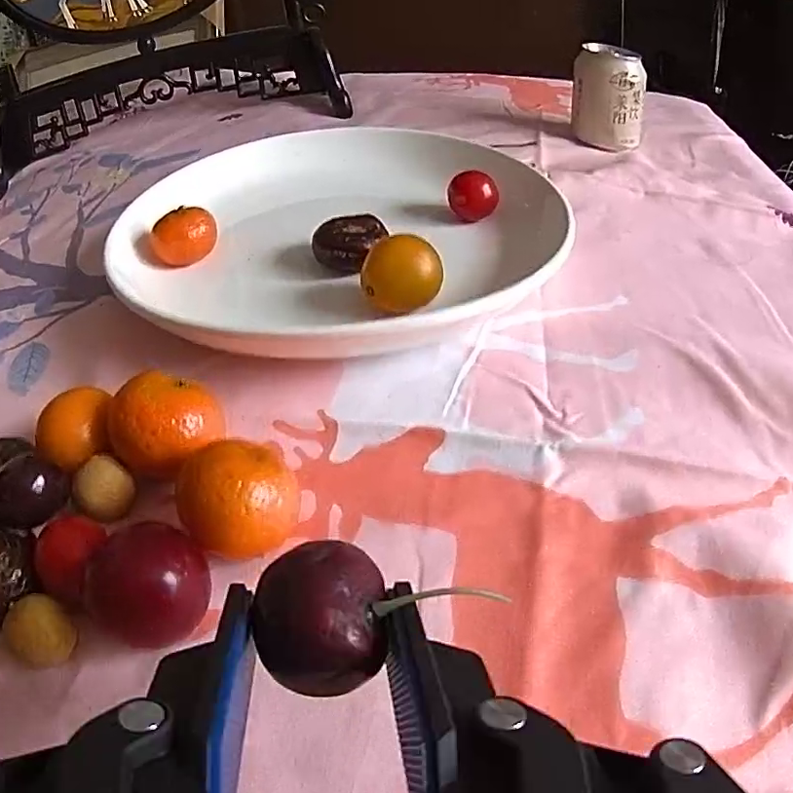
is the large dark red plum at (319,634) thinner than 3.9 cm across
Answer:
yes
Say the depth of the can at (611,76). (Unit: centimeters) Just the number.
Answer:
37.9
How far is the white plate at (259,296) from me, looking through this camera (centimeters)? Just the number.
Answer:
29.7
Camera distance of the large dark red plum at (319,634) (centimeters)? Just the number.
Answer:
10.3
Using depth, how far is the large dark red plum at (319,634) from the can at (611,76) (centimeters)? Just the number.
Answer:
49.6
